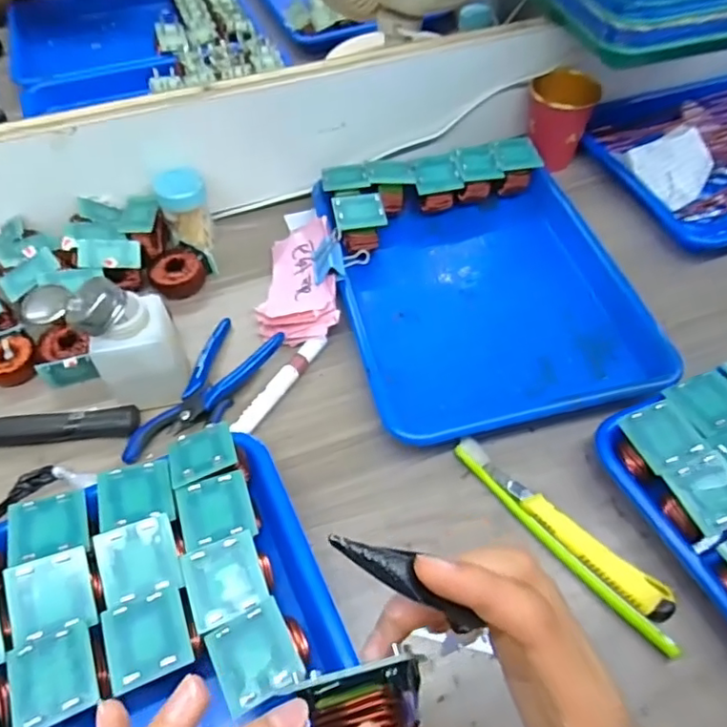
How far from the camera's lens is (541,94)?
0.642 m

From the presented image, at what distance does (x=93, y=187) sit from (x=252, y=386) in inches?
9.82

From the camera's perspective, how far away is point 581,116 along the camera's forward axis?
625mm

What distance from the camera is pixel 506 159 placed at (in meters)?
0.604

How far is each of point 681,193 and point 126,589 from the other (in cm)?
62.6

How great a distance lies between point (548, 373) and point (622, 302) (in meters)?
0.105

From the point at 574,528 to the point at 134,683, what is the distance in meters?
0.291

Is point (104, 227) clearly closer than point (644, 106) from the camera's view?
Yes

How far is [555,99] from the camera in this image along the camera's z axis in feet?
2.080

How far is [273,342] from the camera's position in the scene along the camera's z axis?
488mm

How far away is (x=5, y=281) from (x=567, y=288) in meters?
0.506

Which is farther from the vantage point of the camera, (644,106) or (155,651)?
(644,106)

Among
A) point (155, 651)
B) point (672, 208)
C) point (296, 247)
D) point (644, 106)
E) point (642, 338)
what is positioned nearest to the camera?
point (155, 651)

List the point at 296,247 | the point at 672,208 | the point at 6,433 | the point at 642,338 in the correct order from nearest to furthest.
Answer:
the point at 6,433
the point at 642,338
the point at 296,247
the point at 672,208

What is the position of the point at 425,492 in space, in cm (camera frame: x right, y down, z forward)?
(4.7, 9.7, 43.5)

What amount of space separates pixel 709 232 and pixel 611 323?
0.230m

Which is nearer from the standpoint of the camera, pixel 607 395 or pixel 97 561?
pixel 97 561

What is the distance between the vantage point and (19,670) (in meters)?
0.322

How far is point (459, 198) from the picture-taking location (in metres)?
0.618

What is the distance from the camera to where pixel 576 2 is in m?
0.563

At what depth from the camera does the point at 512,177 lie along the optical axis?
0.617 m

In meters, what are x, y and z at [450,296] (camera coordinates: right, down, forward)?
(0.083, -0.064, 0.554)

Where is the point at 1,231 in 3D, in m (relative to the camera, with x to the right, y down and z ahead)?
(-0.331, -0.121, 0.530)
